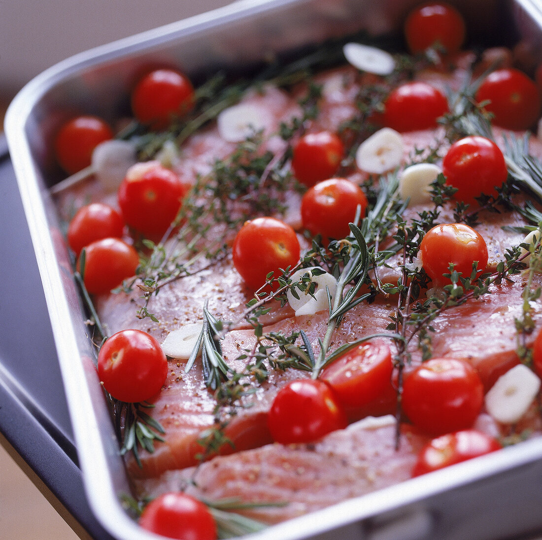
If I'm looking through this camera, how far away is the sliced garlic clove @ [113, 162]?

around 15.1 inches

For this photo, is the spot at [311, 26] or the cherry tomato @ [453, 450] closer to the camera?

the cherry tomato @ [453, 450]

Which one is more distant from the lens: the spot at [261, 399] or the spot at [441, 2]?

the spot at [441, 2]

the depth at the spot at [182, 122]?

around 15.9 inches

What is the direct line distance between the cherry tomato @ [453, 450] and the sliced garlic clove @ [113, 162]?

around 8.1 inches

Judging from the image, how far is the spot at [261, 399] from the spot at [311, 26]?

around 7.8 inches

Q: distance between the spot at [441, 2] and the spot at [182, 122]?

around 5.1 inches

